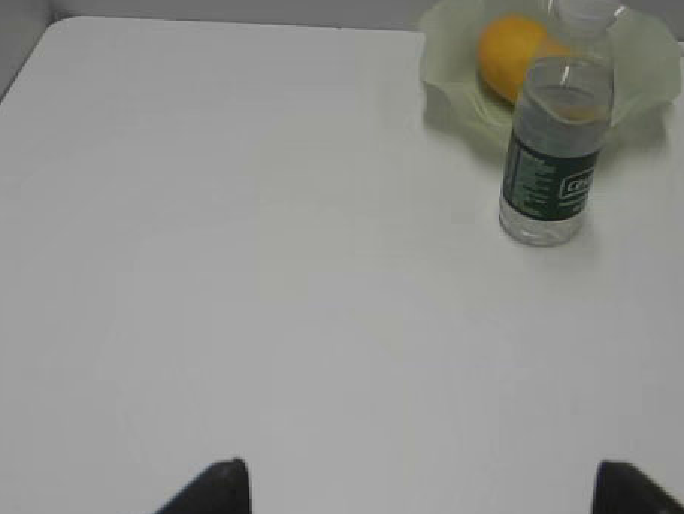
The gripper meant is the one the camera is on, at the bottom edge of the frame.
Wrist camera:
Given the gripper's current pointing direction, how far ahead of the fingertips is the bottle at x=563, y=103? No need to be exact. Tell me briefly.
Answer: 35 cm from the fingertips.
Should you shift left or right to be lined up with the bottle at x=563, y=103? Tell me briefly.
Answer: My answer: right.
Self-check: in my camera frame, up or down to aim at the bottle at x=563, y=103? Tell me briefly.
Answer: Up, in its own frame.
